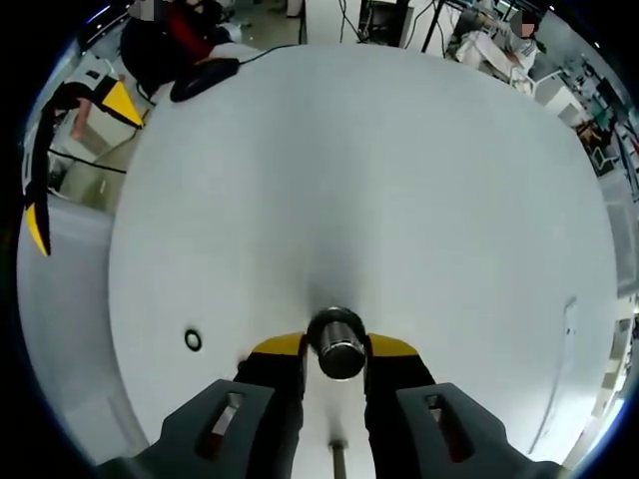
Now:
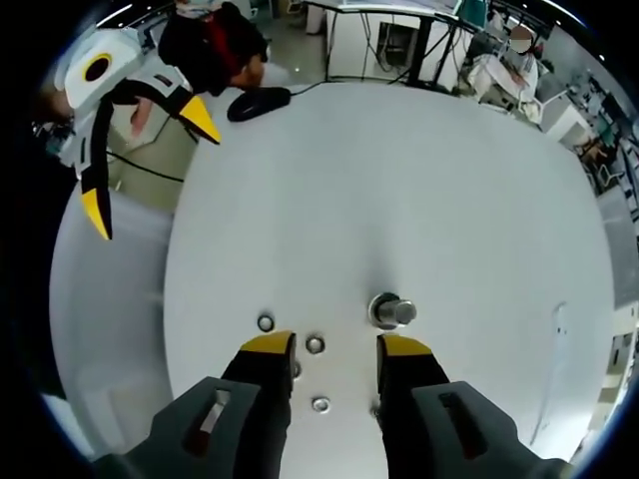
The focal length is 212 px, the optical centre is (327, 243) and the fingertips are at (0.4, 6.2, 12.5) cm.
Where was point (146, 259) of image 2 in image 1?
[93, 266]
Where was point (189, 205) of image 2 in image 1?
[130, 201]
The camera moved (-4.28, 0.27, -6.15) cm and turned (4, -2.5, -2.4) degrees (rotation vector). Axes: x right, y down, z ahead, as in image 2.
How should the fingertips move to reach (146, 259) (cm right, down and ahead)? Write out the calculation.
Same point in image 1: (93, 266)
Lens distortion: too large to triangulate
Depth by eye ≈ 20.7 cm
Right of the camera ≈ -24.4 cm
Down from the camera ≈ 2.3 cm
Offset = (right, down, depth) - fingertips = (-24.4, 2.3, 20.7) - (0.4, 6.2, 12.5) = (-24.8, -3.9, 8.2) cm
Between the fingers? no
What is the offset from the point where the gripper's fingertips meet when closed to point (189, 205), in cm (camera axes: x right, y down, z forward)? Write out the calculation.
Same point in image 1: (130, 201)
Lens distortion: too large to triangulate
Depth by eye ≈ 24.1 cm
Right of the camera ≈ -18.9 cm
Down from the camera ≈ -5.2 cm
Offset = (right, down, depth) - fingertips = (-18.9, -5.2, 24.1) - (0.4, 6.2, 12.5) = (-19.3, -11.4, 11.6) cm
Between the fingers? no
